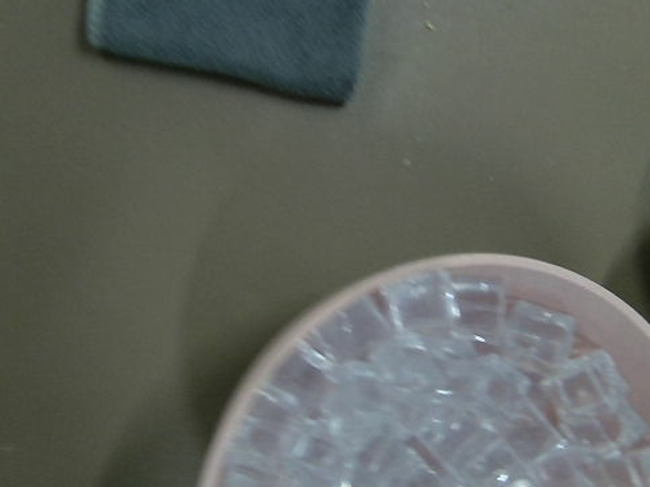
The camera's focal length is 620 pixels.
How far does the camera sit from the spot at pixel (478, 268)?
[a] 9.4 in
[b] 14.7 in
a
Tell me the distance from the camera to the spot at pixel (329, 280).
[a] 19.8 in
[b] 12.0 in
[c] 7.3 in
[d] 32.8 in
b
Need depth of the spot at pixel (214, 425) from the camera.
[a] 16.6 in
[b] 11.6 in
b
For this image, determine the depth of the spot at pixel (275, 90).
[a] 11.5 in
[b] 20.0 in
a
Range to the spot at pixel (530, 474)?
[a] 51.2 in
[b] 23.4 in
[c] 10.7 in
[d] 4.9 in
c
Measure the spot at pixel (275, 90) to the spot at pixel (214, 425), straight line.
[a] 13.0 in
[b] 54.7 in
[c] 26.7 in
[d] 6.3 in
d
